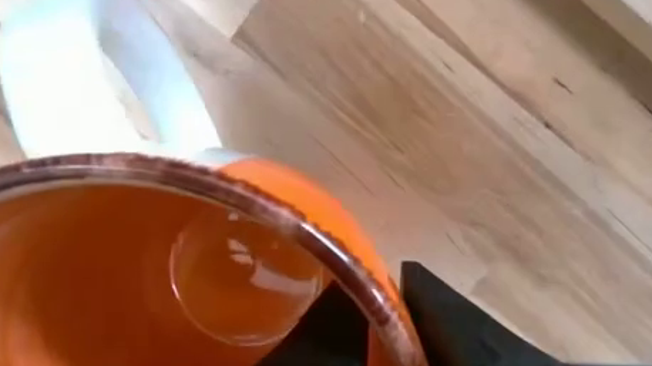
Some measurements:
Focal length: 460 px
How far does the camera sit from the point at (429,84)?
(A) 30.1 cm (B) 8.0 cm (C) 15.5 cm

C

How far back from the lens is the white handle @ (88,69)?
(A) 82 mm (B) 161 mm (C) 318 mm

B

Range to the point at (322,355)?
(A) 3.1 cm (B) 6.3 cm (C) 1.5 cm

B

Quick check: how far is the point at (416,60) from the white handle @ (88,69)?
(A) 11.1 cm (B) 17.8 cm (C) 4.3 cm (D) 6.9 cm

A

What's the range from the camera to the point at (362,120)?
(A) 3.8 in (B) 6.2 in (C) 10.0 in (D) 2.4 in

B

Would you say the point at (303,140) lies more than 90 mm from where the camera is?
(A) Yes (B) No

A

